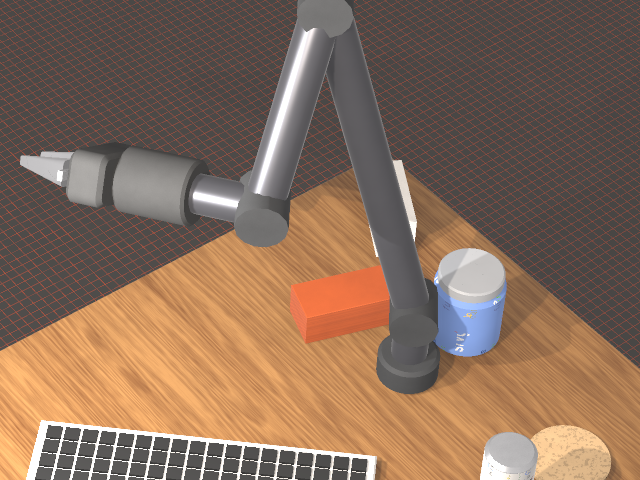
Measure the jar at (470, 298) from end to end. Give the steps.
Physical size ≈ 11.9 cm
Edges: (469, 355), (471, 248)
Apparent size = sqrt((471 - 469)^2 + (355 - 248)^2) = 107 px
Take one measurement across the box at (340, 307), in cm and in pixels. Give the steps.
Physical size ≈ 6.6 cm
Edges: (333, 276), (347, 333)
Apparent size = sqrt((347 - 333)^2 + (333 - 276)^2) = 59 px
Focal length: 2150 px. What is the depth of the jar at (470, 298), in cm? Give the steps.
Distance from the camera = focal length * physical size / apparent size = 2150 * 11.9 / 107 = 239.1 cm
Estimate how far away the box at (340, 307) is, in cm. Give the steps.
Distance from the camera = focal length * physical size / apparent size = 2150 * 6.6 / 59 = 240.5 cm
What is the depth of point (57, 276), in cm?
338.9
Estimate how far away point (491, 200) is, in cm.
355.8
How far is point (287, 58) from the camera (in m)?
2.016
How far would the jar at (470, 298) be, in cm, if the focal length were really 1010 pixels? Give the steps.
Distance from the camera = focal length * physical size / apparent size = 1010 * 11.9 / 107 = 112.3 cm
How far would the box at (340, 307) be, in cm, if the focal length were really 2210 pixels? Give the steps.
Distance from the camera = focal length * physical size / apparent size = 2210 * 6.6 / 59 = 247.2 cm
